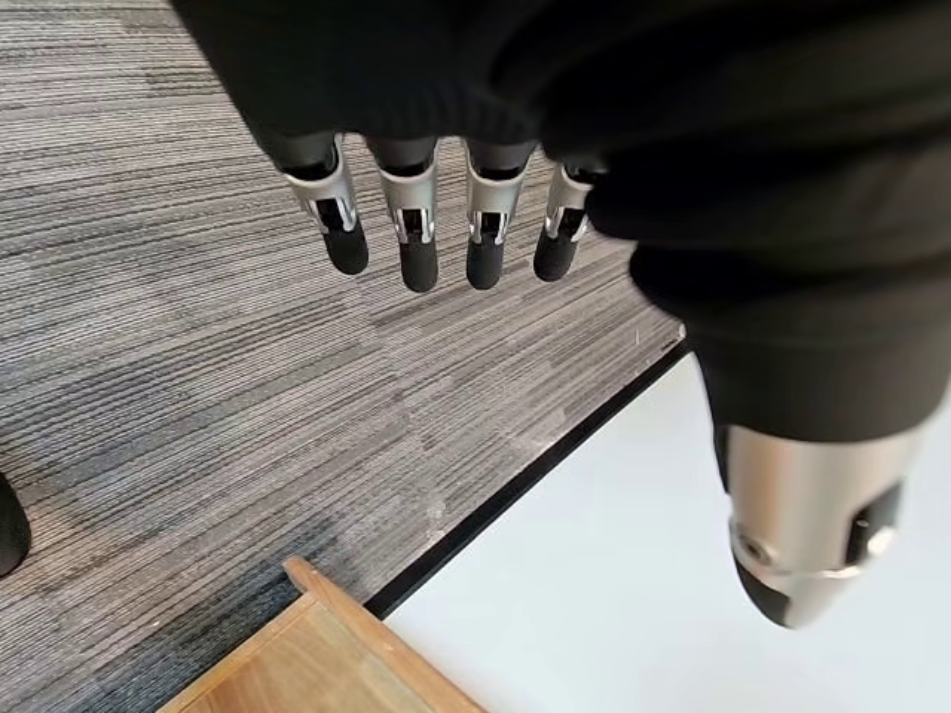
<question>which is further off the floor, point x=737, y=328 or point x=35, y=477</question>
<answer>point x=737, y=328</answer>
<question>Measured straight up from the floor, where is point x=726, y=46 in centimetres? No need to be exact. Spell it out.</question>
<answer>sixty-three centimetres</answer>
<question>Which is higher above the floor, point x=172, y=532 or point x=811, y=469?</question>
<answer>point x=811, y=469</answer>
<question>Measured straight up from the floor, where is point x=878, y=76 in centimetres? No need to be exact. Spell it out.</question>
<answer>sixty-four centimetres</answer>
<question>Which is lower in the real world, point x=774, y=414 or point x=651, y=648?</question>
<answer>point x=651, y=648</answer>
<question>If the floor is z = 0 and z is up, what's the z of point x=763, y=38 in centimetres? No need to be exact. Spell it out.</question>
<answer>sixty-four centimetres</answer>
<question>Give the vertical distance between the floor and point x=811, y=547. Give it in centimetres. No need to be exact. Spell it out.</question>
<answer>sixty-three centimetres</answer>
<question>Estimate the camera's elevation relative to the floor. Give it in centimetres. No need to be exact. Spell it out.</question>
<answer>sixty-five centimetres</answer>
